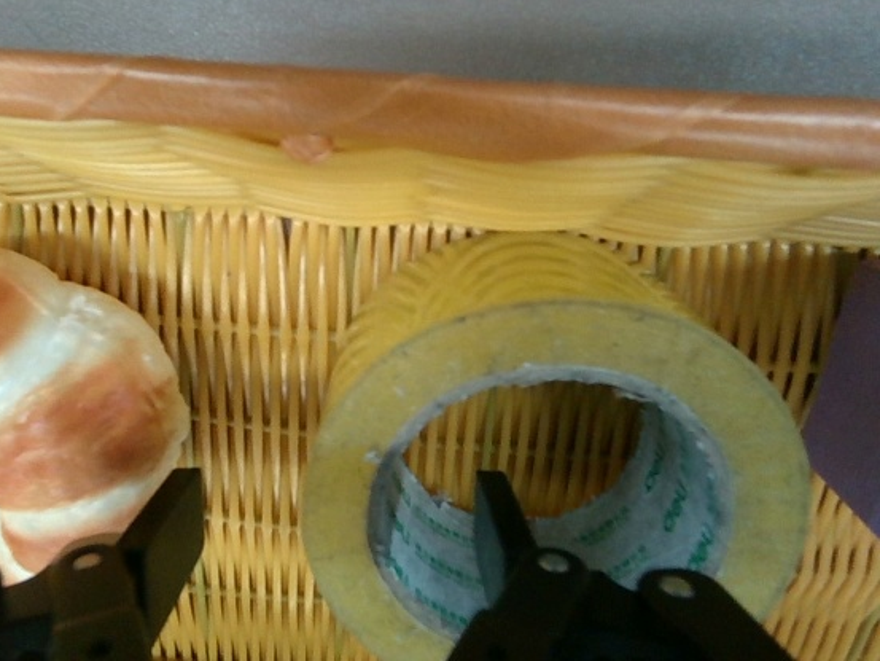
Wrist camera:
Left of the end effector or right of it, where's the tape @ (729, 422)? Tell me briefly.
To center on the tape @ (729, 422), the arm must translate right.
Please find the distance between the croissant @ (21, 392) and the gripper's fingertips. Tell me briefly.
The Euclidean distance from the gripper fingertips to the croissant @ (21, 392) is 8.3 cm.
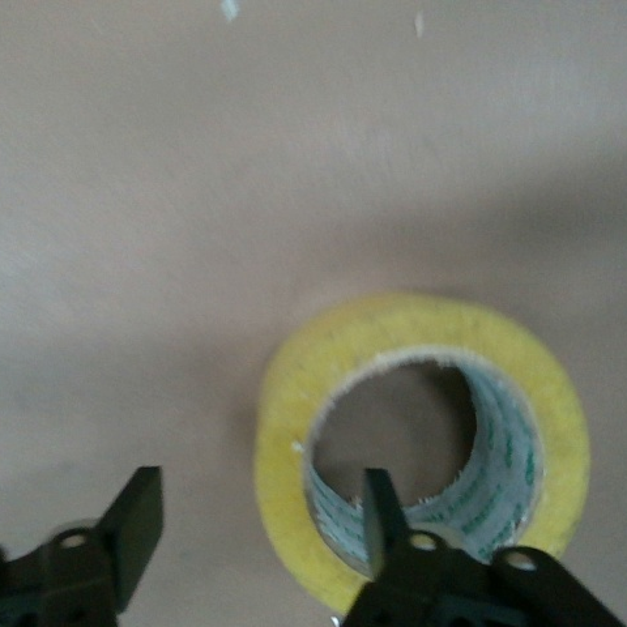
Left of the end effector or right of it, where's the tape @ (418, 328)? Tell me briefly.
To center on the tape @ (418, 328), the arm must translate right.
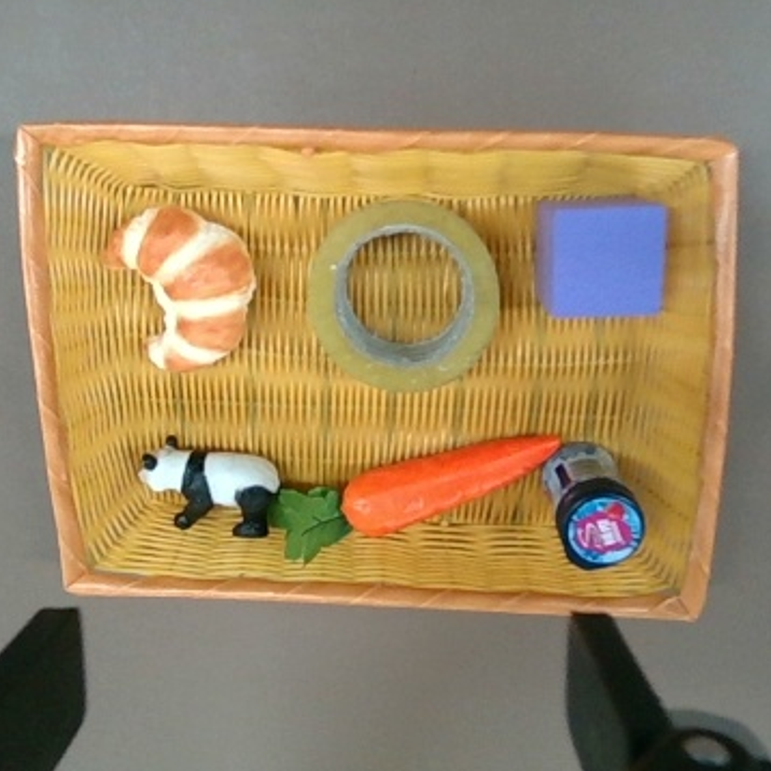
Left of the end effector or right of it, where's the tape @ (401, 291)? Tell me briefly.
To center on the tape @ (401, 291), the arm must translate right.
